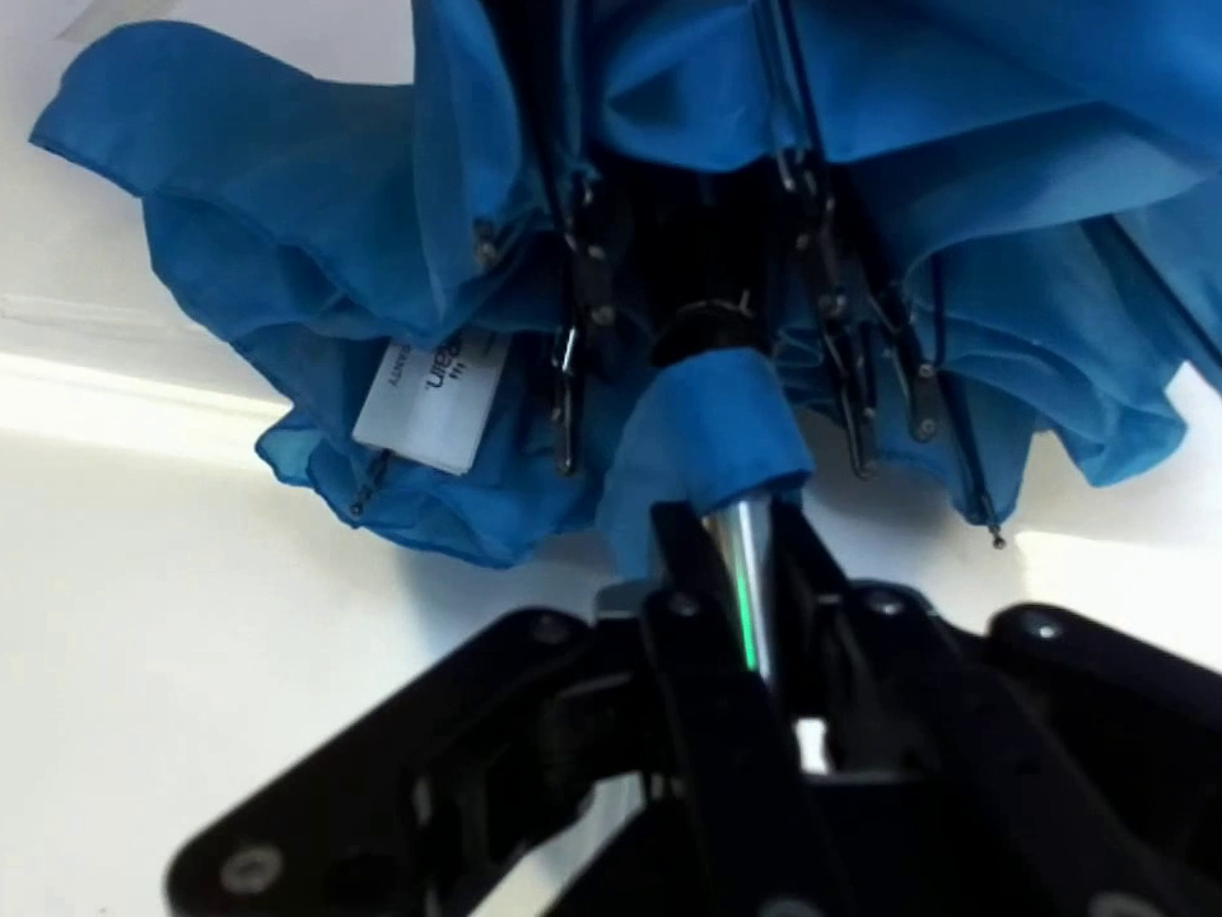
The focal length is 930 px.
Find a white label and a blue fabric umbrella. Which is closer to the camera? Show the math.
White label: pixel (427, 409), depth ≈ 19.2 cm
Blue fabric umbrella: pixel (381, 243), depth ≈ 16.5 cm
Comparison: 16.5 < 19.2
Closer to the camera: blue fabric umbrella
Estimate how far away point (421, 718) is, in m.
0.10
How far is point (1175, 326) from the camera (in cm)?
17.4
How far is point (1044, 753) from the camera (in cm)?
9.0
